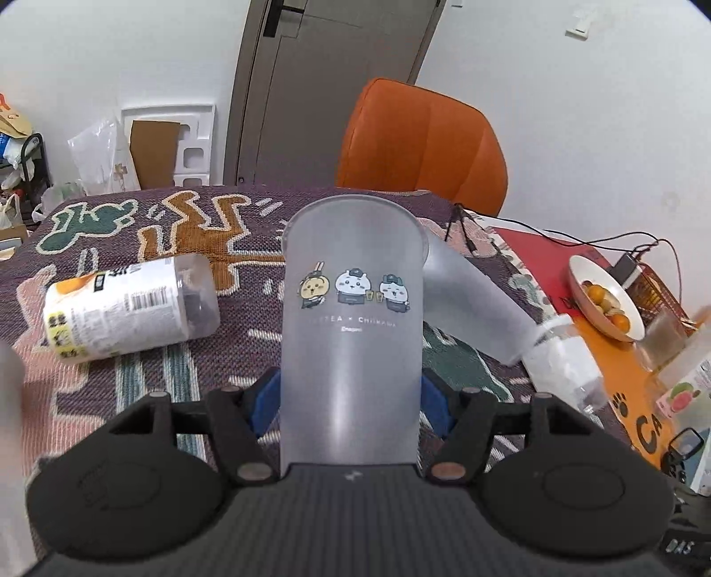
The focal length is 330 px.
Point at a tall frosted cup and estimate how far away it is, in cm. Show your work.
Pixel: (354, 251)
Edge pixels: (282, 333), (421, 335)
Size in pixels = sqrt((421 - 282)^2 + (335 - 333)^2) = 139 px
True size ≈ 5.5 cm
Distance = focal length * true size / size in pixels = 330 * 5.5 / 139 = 13.1 cm
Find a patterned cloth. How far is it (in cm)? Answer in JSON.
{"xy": [235, 227], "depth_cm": 35.1}
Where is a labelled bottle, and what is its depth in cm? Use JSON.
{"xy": [117, 311], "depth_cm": 17.4}
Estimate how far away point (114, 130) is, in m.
1.00
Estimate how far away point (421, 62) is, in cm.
137.4
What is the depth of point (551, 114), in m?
0.83
